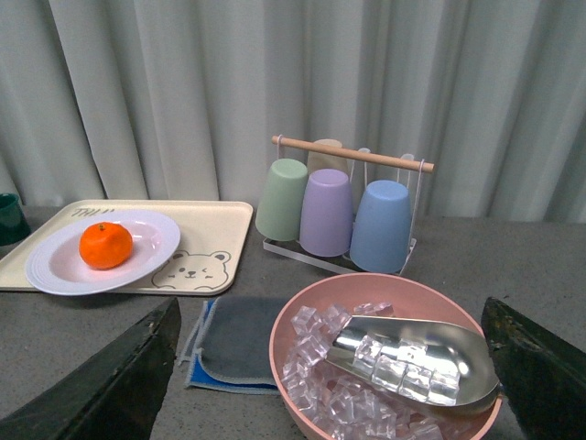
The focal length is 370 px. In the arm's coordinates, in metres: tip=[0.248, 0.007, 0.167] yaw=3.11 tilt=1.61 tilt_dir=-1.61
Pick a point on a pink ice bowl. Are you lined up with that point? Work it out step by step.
Pink ice bowl: at (302, 316)
Going straight down, the gripper lands: below the image
Error right in the image ≈ -0.005 m
Error up in the image ≈ 0.212 m
Image right, in the arm's axes = (cos(yaw), sin(yaw)) = (cos(3.11), sin(3.11)) = (-1.000, 0.032)
Image up, in the arm's axes = (-sin(yaw), cos(yaw)) = (-0.032, -1.000)
Move = error right × image right + error up × image up = -0.005 × (-1.000, 0.032) + 0.212 × (-0.032, -1.000) = (-0.002, -0.212) m
Goal = tip + move = (0.248, 0.007) + (-0.002, -0.212) = (0.246, -0.205) m
Length of the move = √((-0.002)² + (-0.212)²) = 0.212 m
Lined up (within 0.02 m)? 0.212 ≥ 0.02, so no
